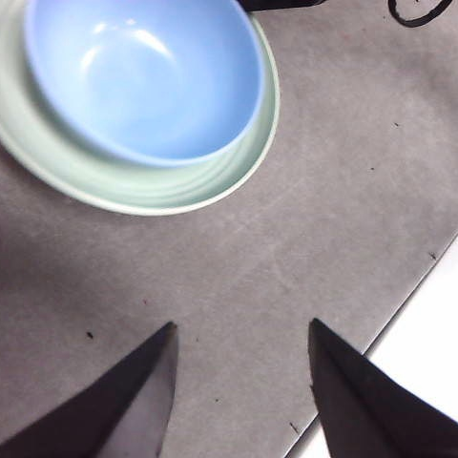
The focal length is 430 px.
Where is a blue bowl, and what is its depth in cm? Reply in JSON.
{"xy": [156, 80], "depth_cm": 34.6}
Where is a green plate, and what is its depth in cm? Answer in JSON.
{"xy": [109, 183], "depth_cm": 31.3}
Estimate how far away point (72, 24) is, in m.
0.318
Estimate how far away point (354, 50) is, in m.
0.530
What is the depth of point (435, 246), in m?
0.432
